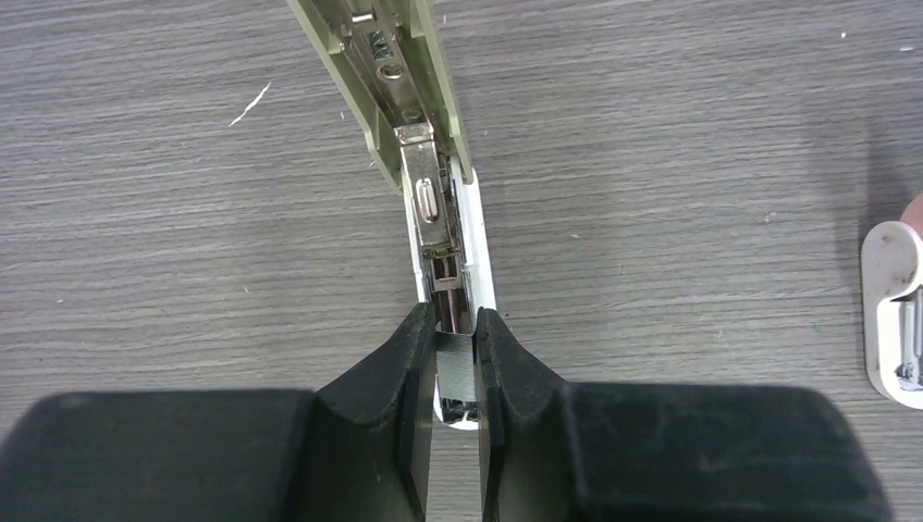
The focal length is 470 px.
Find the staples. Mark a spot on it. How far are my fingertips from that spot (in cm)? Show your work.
Where the fingertips would meet: pixel (453, 320), depth ≈ 14.9 cm
Staples: pixel (455, 375), depth ≈ 15.6 cm
Forward = object depth - fingertip depth = 15.6 - 14.9 = 0.7 cm
Right of the fingertips ≈ 0.1 cm
Down from the fingertips ≈ 1.9 cm
Total distance = √(forward² + right² + down²) = √(0.7² + 0.1² + 1.9²) = 2.0 cm
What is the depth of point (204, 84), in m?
0.205
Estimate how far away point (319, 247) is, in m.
0.198
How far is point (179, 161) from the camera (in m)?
0.206
